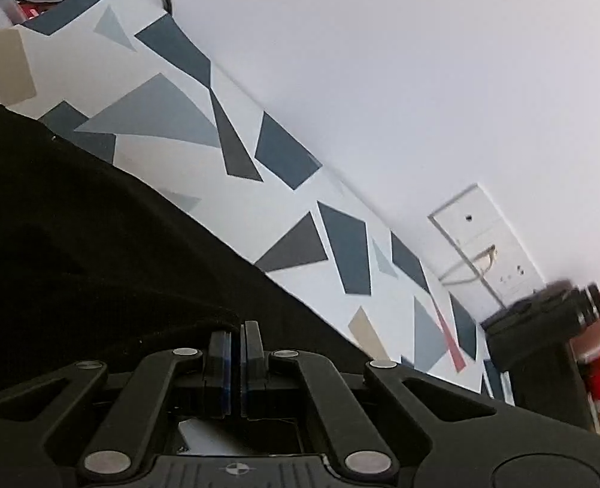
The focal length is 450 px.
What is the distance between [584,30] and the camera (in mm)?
486

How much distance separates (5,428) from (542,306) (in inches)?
34.36

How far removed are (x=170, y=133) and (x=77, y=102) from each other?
3.66 inches

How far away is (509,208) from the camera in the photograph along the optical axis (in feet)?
2.154

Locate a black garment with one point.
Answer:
[13,261]

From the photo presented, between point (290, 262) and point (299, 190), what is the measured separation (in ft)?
0.390

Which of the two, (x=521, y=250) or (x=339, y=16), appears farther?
(x=521, y=250)

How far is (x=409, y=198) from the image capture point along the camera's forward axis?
65.2cm

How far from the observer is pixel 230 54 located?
0.526 meters

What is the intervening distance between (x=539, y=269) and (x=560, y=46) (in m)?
0.397

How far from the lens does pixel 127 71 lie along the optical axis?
397 millimetres

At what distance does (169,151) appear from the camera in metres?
0.378

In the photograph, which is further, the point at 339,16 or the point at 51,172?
the point at 339,16

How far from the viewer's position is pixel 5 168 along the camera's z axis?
0.230 metres

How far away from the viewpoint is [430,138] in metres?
0.590

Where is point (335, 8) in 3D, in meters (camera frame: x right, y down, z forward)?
(0.049, -0.278, 0.485)

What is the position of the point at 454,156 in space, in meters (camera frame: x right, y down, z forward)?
(0.222, -0.120, 0.605)

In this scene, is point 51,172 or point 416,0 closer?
point 51,172
